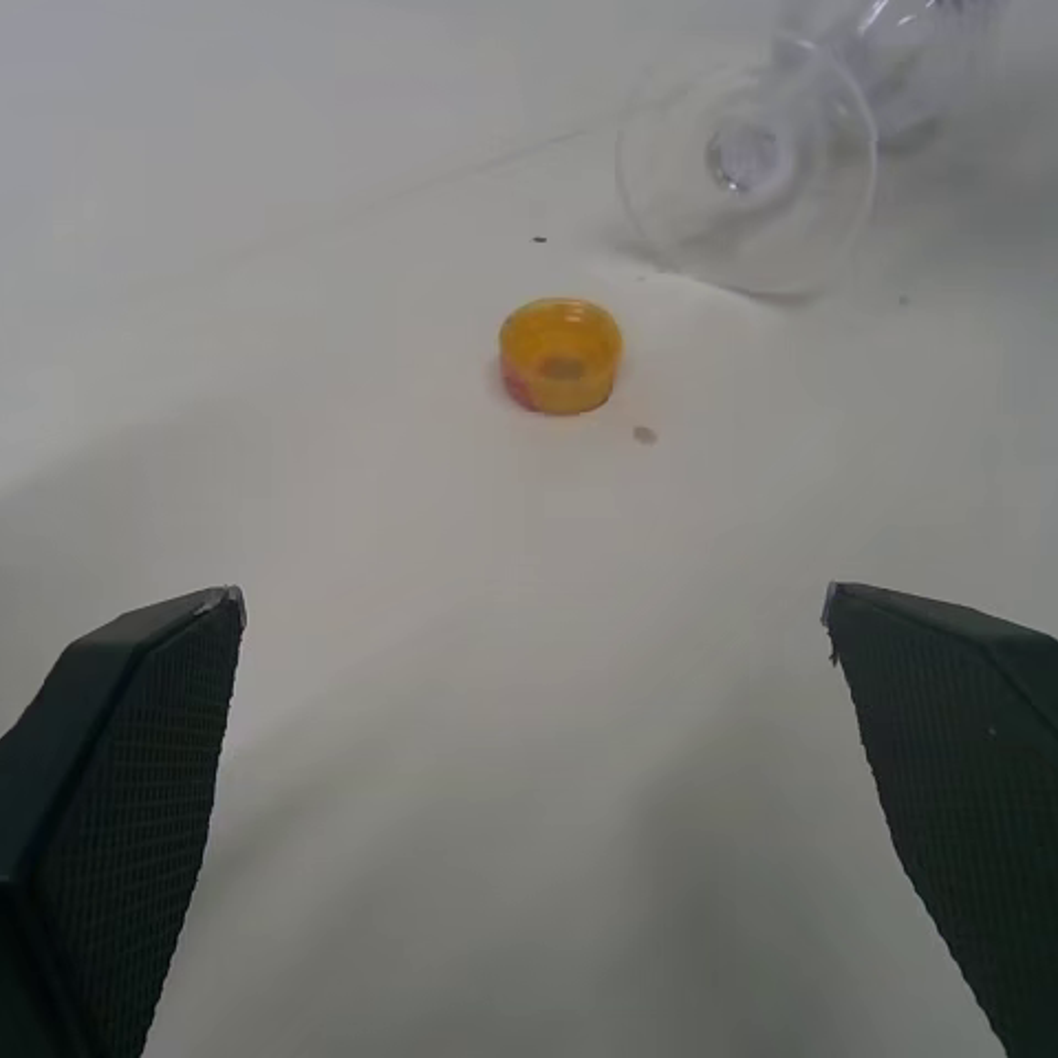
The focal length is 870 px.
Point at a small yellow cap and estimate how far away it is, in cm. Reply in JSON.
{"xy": [563, 347], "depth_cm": 21.1}
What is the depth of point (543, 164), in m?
0.279
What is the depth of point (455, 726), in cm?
14.4
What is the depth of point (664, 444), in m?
0.197
